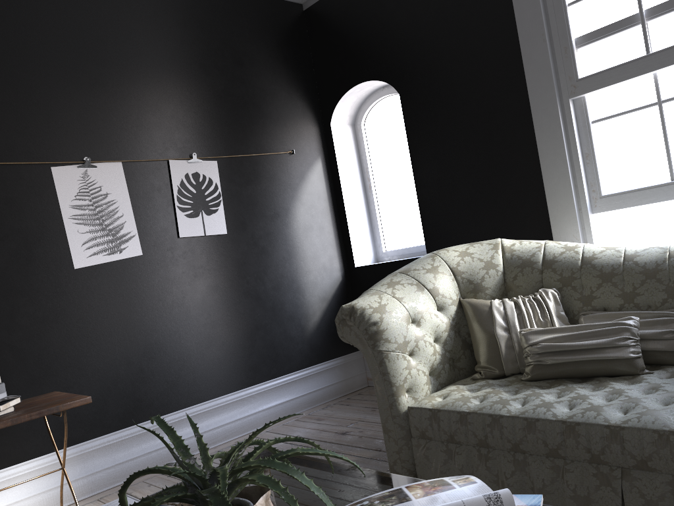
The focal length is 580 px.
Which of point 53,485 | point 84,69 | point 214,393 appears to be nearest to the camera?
point 53,485

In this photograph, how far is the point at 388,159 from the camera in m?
5.27

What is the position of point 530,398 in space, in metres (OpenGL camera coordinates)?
(0.83, -0.57, -2.50)

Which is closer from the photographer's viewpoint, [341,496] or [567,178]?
[341,496]

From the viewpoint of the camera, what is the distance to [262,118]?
4863mm

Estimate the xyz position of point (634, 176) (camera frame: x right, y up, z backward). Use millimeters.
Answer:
(1757, 517, -3443)

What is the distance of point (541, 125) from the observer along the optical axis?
370 centimetres

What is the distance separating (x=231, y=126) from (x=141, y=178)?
914mm

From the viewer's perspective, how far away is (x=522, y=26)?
3705 mm

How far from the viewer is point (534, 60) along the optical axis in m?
3.67

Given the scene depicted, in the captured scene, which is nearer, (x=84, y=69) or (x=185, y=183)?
(x=84, y=69)

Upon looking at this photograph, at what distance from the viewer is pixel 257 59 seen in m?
4.89

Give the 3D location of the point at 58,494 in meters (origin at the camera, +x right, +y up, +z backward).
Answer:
(-1.66, -1.36, -3.47)

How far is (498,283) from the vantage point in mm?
3291

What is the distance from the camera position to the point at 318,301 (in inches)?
199

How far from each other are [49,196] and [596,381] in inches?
129

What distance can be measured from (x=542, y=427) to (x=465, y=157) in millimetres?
2462

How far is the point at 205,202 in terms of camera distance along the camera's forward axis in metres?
4.39

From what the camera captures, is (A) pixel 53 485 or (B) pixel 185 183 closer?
(A) pixel 53 485

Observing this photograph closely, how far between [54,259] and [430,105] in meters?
2.86

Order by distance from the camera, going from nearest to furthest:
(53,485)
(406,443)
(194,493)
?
1. (194,493)
2. (406,443)
3. (53,485)

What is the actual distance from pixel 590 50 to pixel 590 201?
897mm

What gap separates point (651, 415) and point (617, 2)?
2.45m
